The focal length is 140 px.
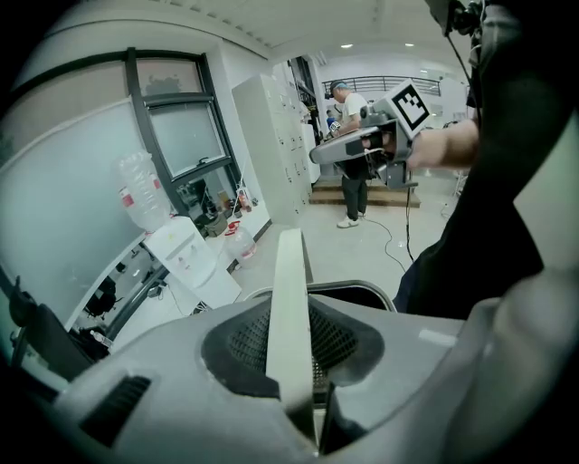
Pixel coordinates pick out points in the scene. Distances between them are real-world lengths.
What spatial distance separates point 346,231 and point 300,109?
212.6cm

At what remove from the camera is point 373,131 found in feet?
0.490

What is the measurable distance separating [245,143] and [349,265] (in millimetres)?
1808

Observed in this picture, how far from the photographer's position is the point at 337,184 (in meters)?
2.359

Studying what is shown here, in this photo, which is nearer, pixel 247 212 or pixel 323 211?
pixel 247 212

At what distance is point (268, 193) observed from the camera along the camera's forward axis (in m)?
1.799

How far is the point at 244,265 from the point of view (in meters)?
1.411

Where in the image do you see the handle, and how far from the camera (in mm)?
(290, 273), 109 mm

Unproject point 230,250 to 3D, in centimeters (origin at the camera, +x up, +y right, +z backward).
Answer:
(-21.4, -59.4, -128.8)

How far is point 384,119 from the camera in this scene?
137mm

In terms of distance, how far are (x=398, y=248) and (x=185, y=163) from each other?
94.37 inches

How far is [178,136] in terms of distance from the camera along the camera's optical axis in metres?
1.017

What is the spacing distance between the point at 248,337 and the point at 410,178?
292 mm

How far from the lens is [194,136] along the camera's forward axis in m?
1.180

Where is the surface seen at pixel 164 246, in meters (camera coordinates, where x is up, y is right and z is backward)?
(-0.095, -0.705, -0.604)

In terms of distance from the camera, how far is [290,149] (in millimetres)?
1597

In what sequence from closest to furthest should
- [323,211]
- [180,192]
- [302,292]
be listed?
[302,292]
[180,192]
[323,211]

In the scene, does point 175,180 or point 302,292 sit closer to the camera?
point 302,292
